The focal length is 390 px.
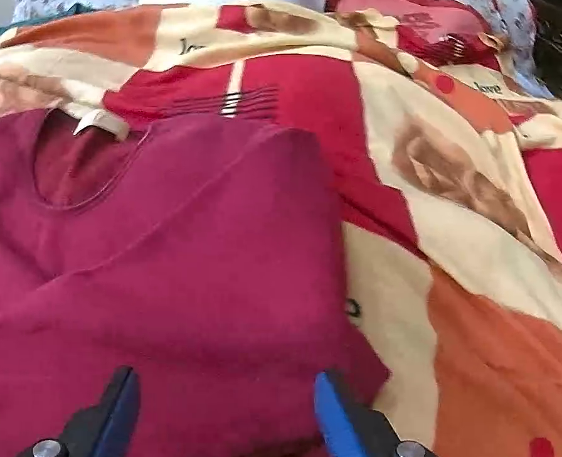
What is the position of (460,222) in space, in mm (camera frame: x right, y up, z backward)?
(125, 7, -248)

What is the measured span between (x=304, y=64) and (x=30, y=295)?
0.337 metres

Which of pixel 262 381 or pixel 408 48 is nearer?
pixel 262 381

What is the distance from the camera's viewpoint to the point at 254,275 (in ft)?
0.580

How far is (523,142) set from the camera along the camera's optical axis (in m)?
0.394

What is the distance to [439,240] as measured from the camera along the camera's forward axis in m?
0.232

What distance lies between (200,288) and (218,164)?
0.276ft

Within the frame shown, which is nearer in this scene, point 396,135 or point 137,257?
point 137,257

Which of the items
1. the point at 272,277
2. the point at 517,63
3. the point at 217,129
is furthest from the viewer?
the point at 517,63

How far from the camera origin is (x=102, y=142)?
10.05 inches

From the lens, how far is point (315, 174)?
8.13 inches

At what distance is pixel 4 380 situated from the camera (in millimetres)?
145

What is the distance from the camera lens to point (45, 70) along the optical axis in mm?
363

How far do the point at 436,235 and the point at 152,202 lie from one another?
0.176 metres

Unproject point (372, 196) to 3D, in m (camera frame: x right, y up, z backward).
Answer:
(0.058, 0.021, -0.242)

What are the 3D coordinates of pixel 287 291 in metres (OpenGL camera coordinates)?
(0.003, -0.028, -0.169)

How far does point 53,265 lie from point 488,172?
408 mm

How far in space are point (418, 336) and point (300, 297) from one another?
0.077 meters

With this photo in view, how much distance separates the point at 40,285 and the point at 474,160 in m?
0.405

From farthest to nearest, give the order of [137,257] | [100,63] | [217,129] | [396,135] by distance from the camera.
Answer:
[100,63] > [396,135] > [217,129] > [137,257]

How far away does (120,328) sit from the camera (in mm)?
167

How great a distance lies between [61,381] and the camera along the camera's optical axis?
0.149 metres

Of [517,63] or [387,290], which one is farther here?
[517,63]
